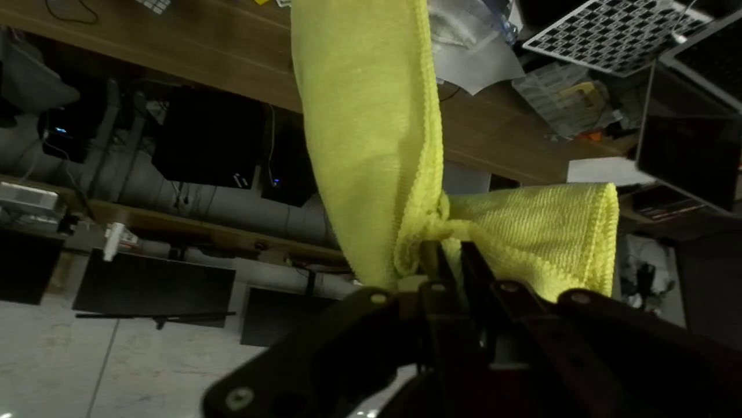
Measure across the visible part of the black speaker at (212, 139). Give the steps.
Real size ~ 51.7 cm
Edges: (162, 129), (259, 149)
Size in pixels = sqrt((259 - 162)**2 + (149 - 129)**2) = 99 px
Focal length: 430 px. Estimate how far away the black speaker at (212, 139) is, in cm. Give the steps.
Depth = focal length * real size / size in pixels = 430 * 51.7 / 99 = 224.6 cm
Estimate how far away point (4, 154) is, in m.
2.401
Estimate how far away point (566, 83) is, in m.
0.923
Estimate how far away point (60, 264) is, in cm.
240.2
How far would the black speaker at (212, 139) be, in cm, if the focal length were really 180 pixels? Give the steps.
Depth = focal length * real size / size in pixels = 180 * 51.7 / 99 = 94.0 cm
